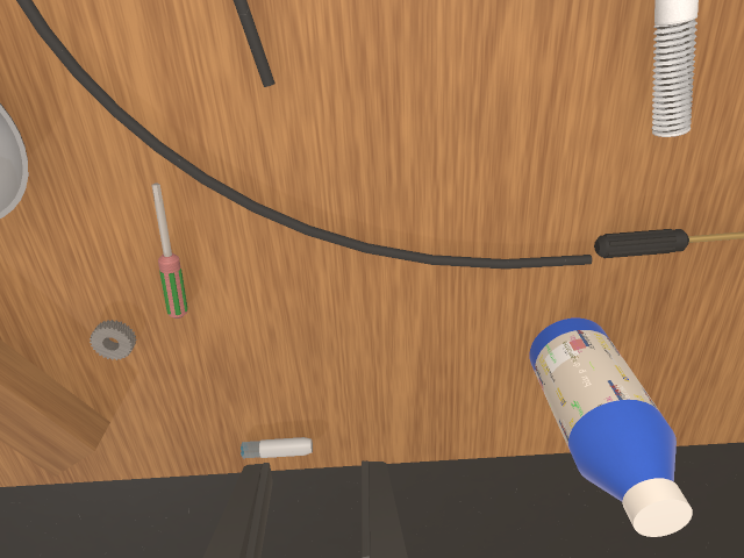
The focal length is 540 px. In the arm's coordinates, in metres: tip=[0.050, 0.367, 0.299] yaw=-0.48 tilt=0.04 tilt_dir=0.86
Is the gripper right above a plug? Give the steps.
Plug: at (277, 448)
Going straight down, the gripper lands at: (340, 145)
Gap right in the image ~ -0.059 m
Gap up in the image ~ -0.239 m
Image right, in the arm's axes = (cos(yaw), sin(yaw)) = (cos(-0.48), sin(-0.48)) = (0.887, -0.462)
Image up, in the arm's axes = (-sin(yaw), cos(yaw)) = (0.462, 0.887)
Move = gap right * image right + gap up * image up = -0.059 * (0.887, -0.462) + (-0.239) * (0.462, 0.887) = (-0.163, -0.185) m
Target = tip + move = (0.050, 0.367) + (-0.163, -0.185) = (-0.113, 0.182) m
Length of the move = sqrt((-0.163)**2 + (-0.185)**2) = 0.247 m
Lined up (within 0.02 m)? 0.247 >= 0.02, so no
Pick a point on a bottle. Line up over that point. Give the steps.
Bottle: at (610, 423)
Going straight down, the gripper lands at: (340, 145)
Gap right in the image ~ 0.149 m
Gap up in the image ~ -0.132 m
Image right, in the arm's axes = (cos(yaw), sin(yaw)) = (cos(-0.48), sin(-0.48)) = (0.887, -0.462)
Image up, in the arm's axes = (-sin(yaw), cos(yaw)) = (0.462, 0.887)
Move = gap right * image right + gap up * image up = 0.149 * (0.887, -0.462) + (-0.132) * (0.462, 0.887) = (0.071, -0.186) m
Target = tip + move = (0.050, 0.367) + (0.071, -0.186) = (0.121, 0.181) m
Length of the move = sqrt(0.071**2 + (-0.186)**2) = 0.199 m
Lined up to begin with (within 0.02 m)? 0.199 >= 0.02, so no
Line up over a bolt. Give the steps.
Bolt: at (673, 66)
Going straight down, the gripper lands at: (340, 145)
Gap right in the image ~ 0.176 m
Gap up in the image ~ 0.045 m
Image right, in the arm's axes = (cos(yaw), sin(yaw)) = (cos(-0.48), sin(-0.48)) = (0.887, -0.462)
Image up, in the arm's axes = (-sin(yaw), cos(yaw)) = (0.462, 0.887)
Move = gap right * image right + gap up * image up = 0.176 * (0.887, -0.462) + 0.045 * (0.462, 0.887) = (0.177, -0.041) m
Target = tip + move = (0.050, 0.367) + (0.177, -0.041) = (0.227, 0.326) m
Length of the move = sqrt(0.177**2 + (-0.041)**2) = 0.182 m
Lined up to begin with (within 0.02 m)? 0.182 >= 0.02, so no
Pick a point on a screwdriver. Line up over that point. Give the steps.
Screwdriver: at (169, 264)
Going straight down, the gripper lands at: (340, 145)
Gap right in the image ~ -0.112 m
Gap up in the image ~ -0.072 m
Image right, in the arm's axes = (cos(yaw), sin(yaw)) = (cos(-0.48), sin(-0.48)) = (0.887, -0.462)
Image up, in the arm's axes = (-sin(yaw), cos(yaw)) = (0.462, 0.887)
Move = gap right * image right + gap up * image up = -0.112 * (0.887, -0.462) + (-0.072) * (0.462, 0.887) = (-0.133, -0.012) m
Target = tip + move = (0.050, 0.367) + (-0.133, -0.012) = (-0.083, 0.355) m
Length of the move = sqrt((-0.133)**2 + (-0.012)**2) = 0.134 m
Lined up to begin with (within 0.02 m)? 0.134 >= 0.02, so no
